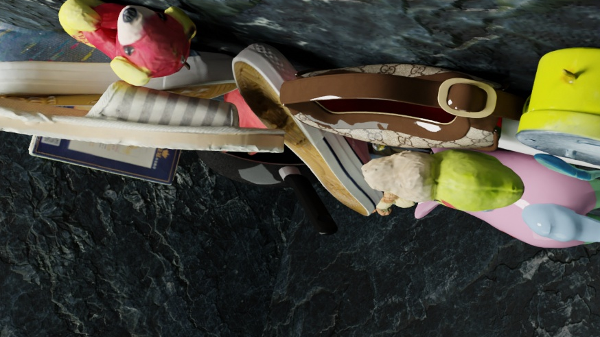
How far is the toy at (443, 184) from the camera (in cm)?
48.4
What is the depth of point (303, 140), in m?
0.56
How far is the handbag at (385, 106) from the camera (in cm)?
44.2
